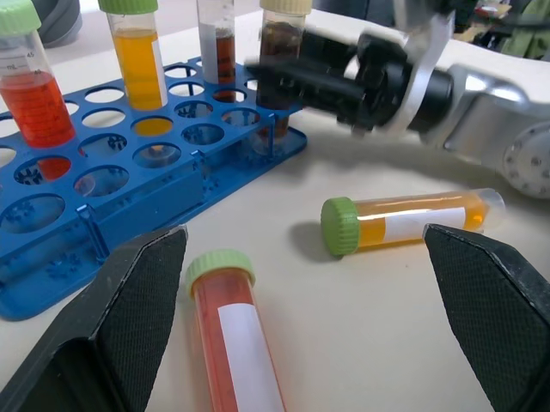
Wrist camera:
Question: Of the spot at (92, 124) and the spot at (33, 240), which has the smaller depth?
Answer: spot at (33, 240)

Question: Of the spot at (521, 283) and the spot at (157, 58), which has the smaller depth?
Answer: spot at (521, 283)

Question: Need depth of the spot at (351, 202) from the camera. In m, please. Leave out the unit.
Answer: 0.21

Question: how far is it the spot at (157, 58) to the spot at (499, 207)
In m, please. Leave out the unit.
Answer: 0.25

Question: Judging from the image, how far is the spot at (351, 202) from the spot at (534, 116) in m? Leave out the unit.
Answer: 0.14

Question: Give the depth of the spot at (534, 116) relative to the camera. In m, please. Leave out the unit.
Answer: 0.23

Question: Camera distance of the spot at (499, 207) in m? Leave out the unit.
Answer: 0.23

